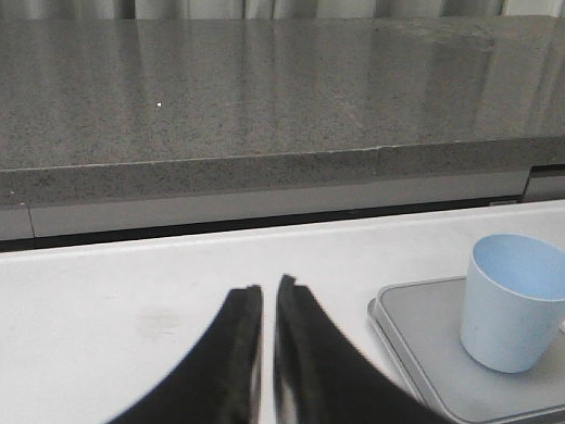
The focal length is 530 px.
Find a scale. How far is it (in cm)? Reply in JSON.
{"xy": [551, 412], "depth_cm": 36.9}
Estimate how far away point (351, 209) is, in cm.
63.7
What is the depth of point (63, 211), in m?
0.553
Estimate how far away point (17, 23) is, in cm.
98.8
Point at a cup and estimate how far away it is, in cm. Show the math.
Position in the image: (524, 284)
Edge pixels: (502, 371), (535, 239)
Apparent span = sqrt((535 - 502)^2 + (371 - 239)^2) = 136 px
Actual span ≈ 9.9 cm
Distance from the camera = focal length * actual span / apparent span = 530 * 9.9 / 136 = 38.6 cm
